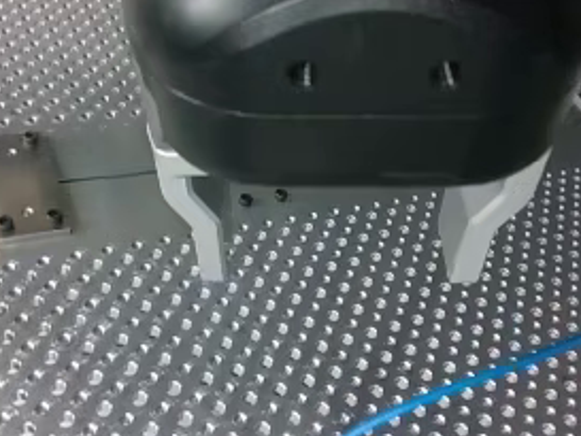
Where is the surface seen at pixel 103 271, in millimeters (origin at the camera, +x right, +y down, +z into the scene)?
(-122, 35, 420)

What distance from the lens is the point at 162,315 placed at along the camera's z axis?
1.346 feet

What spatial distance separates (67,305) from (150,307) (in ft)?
0.164

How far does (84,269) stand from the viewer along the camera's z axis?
1.369 feet

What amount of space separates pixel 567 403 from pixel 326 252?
0.638 feet

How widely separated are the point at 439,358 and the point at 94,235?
0.816 feet

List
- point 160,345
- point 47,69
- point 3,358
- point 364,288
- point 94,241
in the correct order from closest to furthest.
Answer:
point 3,358 → point 160,345 → point 94,241 → point 364,288 → point 47,69

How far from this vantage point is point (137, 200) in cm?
47.0

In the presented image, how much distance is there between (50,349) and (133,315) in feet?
0.172

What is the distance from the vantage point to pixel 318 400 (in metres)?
0.392

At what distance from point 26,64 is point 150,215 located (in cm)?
19.5

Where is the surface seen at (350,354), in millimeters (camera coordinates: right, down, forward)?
(39, 89, 422)

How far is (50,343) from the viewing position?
376 millimetres

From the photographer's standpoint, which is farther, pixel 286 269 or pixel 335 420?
pixel 286 269

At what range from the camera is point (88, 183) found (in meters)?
0.470

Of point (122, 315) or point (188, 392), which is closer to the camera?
point (188, 392)

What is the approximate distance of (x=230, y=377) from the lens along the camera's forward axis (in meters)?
0.389

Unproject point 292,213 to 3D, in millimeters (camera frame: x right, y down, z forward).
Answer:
(2, -3, 500)

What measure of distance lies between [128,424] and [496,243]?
1.083 feet

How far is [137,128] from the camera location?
0.524m

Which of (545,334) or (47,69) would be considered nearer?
(545,334)

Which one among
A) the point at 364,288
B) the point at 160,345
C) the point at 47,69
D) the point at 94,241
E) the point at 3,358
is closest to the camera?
the point at 3,358

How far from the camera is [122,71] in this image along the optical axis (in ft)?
1.878
